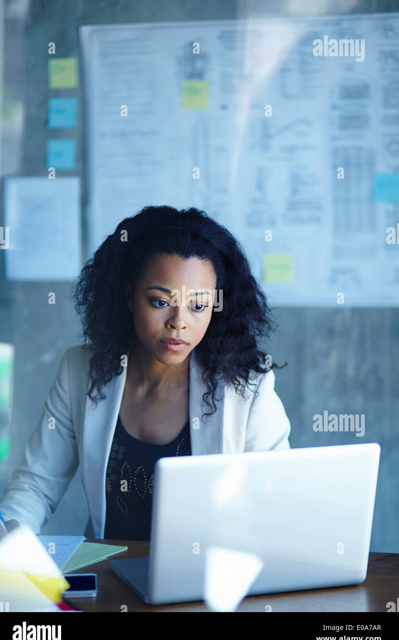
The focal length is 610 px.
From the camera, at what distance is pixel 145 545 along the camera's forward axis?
118cm

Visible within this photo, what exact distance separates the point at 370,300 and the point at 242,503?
4.94 feet

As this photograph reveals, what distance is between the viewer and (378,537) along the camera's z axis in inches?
88.8

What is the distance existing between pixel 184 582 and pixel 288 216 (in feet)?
5.27

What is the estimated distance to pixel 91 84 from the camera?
7.53ft

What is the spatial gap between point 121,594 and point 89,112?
1.83 meters

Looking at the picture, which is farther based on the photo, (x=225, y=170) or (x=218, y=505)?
(x=225, y=170)

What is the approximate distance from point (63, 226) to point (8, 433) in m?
0.84

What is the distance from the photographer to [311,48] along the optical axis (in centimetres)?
221

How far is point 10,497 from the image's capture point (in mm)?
1393

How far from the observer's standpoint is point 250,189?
2264 mm

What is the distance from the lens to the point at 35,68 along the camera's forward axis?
2312mm

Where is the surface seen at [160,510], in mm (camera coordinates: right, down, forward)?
(-56, 273, 868)

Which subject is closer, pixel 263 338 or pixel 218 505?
pixel 218 505

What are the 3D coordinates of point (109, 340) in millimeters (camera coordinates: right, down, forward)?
(-249, 57, 1675)

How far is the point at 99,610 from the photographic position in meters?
0.92

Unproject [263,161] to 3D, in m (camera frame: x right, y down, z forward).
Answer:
(0.24, -0.59, 2.26)

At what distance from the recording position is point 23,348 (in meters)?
2.38

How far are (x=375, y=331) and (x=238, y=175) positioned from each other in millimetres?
766

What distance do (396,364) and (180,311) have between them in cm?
108
